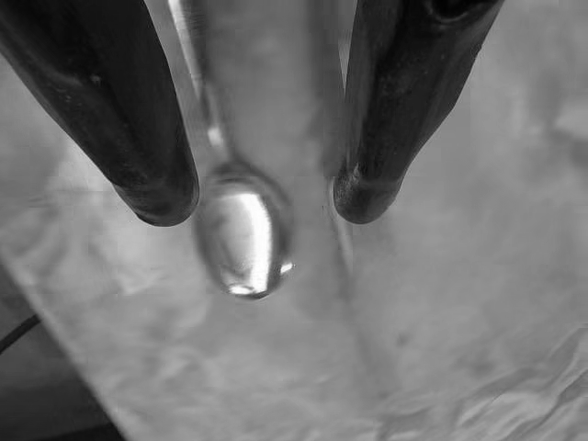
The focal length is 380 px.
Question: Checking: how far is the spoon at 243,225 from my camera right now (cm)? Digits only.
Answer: 14.5

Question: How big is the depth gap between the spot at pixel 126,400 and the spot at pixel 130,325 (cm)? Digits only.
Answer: 2.8

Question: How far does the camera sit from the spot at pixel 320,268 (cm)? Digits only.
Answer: 18.3

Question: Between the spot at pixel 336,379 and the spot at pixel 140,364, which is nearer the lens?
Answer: spot at pixel 140,364

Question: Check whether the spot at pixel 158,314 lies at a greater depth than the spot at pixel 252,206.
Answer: yes

